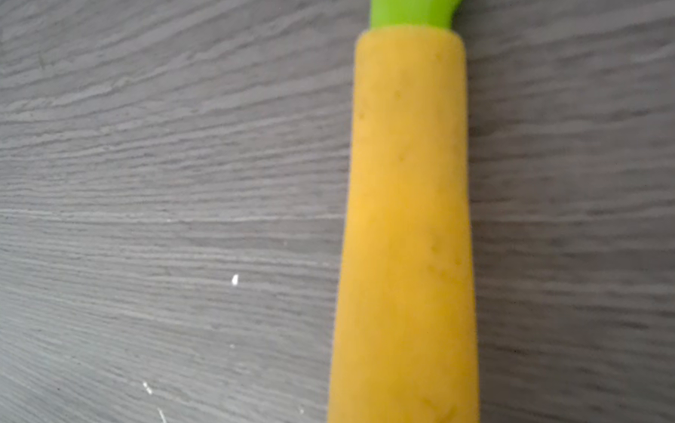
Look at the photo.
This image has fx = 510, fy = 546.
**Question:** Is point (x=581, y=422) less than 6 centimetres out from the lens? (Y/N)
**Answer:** N.

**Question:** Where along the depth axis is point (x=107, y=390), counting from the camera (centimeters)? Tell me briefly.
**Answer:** 20.0 centimetres.

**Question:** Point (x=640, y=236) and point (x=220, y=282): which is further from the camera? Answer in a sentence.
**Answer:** Point (x=220, y=282), it's more distant.

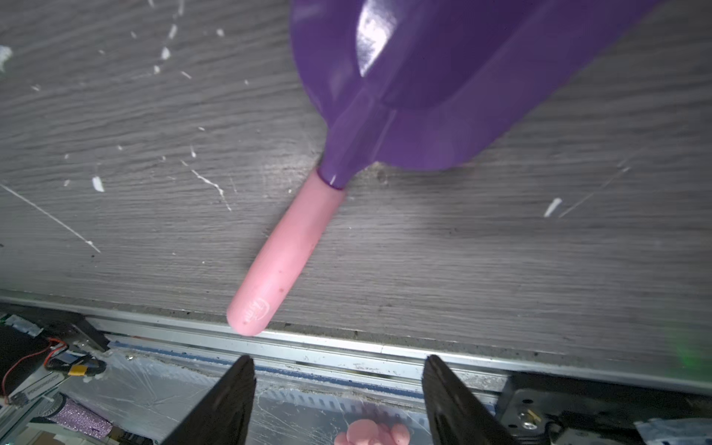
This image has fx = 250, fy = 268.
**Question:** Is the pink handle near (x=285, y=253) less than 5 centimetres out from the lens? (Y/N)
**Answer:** N.

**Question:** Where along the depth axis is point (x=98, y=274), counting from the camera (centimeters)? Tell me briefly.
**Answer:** 21.6 centimetres.

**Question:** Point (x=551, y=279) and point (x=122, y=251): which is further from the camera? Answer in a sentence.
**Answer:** Point (x=122, y=251), it's more distant.

